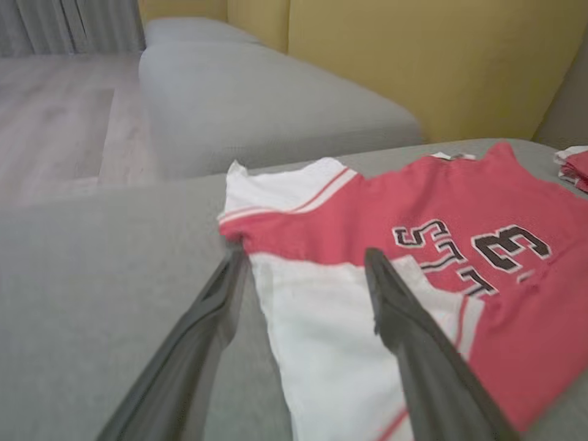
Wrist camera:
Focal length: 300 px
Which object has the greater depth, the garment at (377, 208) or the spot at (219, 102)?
The spot at (219, 102).
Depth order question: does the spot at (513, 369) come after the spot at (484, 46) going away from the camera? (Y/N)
N.
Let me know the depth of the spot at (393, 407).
About 5.5 in.
